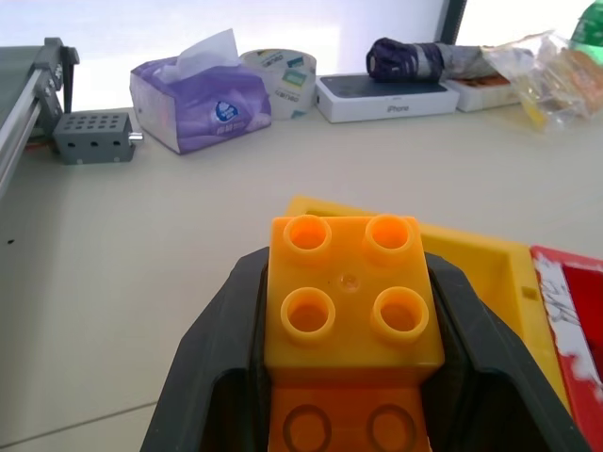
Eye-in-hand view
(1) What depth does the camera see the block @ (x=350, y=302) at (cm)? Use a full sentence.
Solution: The camera sees the block @ (x=350, y=302) at a depth of 7.2cm.
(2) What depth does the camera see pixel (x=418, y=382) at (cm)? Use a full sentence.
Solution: The camera sees pixel (x=418, y=382) at a depth of 6.9cm.
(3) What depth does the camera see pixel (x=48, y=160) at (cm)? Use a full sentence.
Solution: The camera sees pixel (x=48, y=160) at a depth of 36.3cm.
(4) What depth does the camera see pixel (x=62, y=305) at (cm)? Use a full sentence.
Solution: The camera sees pixel (x=62, y=305) at a depth of 22.9cm.
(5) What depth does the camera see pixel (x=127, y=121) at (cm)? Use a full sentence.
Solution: The camera sees pixel (x=127, y=121) at a depth of 36.5cm.
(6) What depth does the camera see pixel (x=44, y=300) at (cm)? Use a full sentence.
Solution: The camera sees pixel (x=44, y=300) at a depth of 23.1cm.
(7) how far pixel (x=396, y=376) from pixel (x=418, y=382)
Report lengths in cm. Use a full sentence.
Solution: The 3D distance between pixel (x=396, y=376) and pixel (x=418, y=382) comes to 0.5cm.
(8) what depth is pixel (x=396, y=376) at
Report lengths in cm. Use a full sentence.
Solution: The z-distance from the camera to pixel (x=396, y=376) is 6.7cm.
